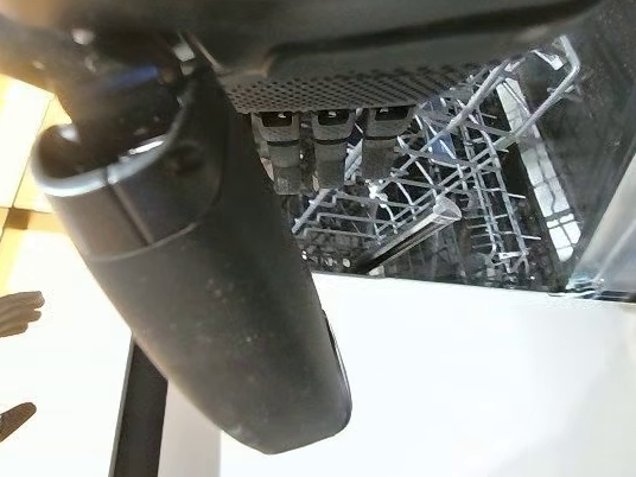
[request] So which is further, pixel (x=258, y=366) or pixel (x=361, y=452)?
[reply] Pixel (x=361, y=452)
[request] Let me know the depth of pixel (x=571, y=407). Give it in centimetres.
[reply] 43.2 cm
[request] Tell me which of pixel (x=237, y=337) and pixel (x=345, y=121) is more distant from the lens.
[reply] Pixel (x=345, y=121)
